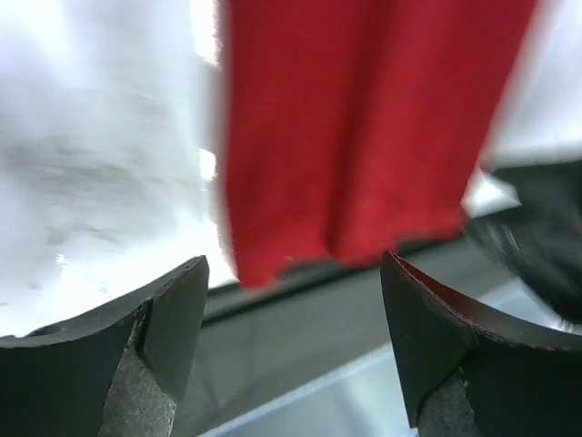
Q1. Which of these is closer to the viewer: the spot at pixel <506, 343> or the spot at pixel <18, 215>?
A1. The spot at pixel <506, 343>

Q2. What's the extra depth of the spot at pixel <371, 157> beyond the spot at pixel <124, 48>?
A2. 69 mm

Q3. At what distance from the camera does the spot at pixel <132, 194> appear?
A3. 138 mm

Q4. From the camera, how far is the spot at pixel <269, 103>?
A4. 145 mm

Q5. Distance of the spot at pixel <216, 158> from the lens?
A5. 148 mm

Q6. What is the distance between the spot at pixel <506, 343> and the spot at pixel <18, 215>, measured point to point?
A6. 148 mm

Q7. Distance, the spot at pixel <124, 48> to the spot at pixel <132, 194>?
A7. 53 mm

